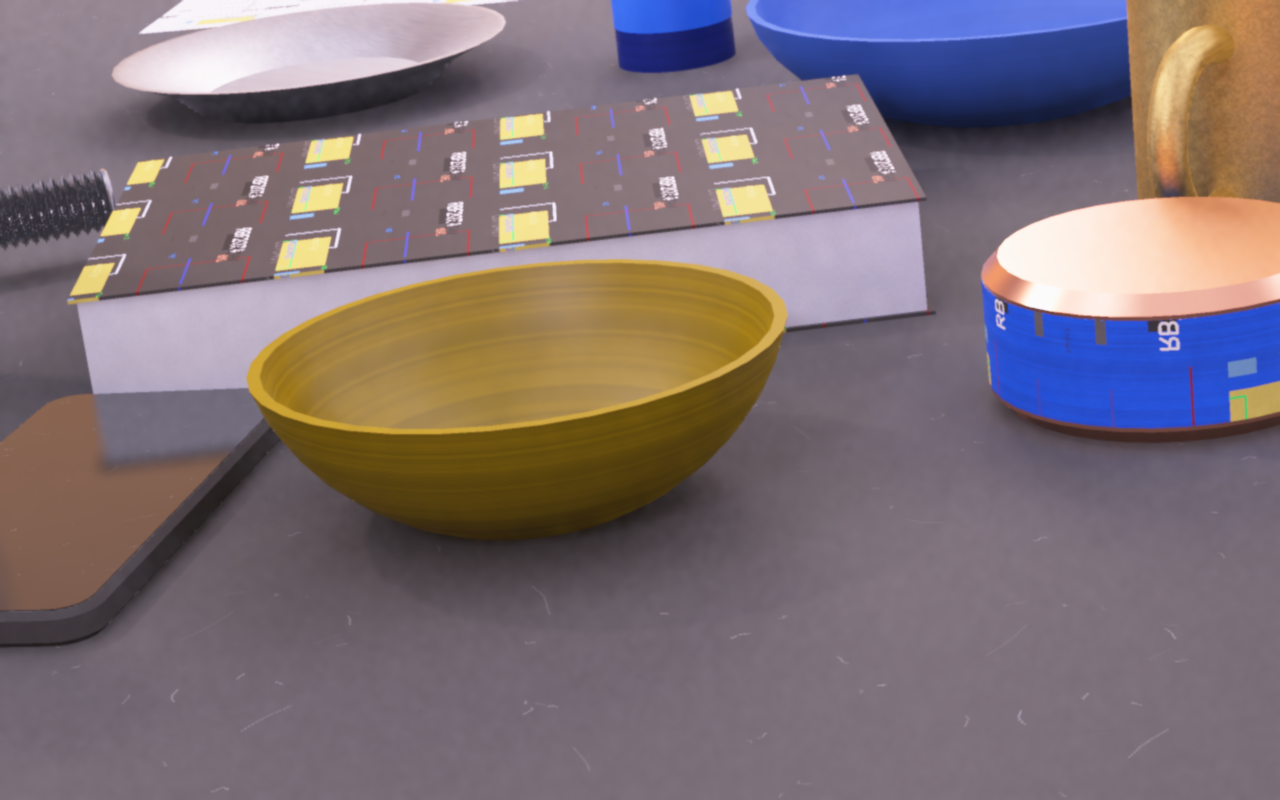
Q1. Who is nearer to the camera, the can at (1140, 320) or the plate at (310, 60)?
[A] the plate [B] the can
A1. [B] the can

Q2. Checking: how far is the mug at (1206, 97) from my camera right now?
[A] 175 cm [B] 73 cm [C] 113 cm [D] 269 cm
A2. [B] 73 cm

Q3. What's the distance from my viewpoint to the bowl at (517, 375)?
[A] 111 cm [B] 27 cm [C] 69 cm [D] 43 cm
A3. [C] 69 cm

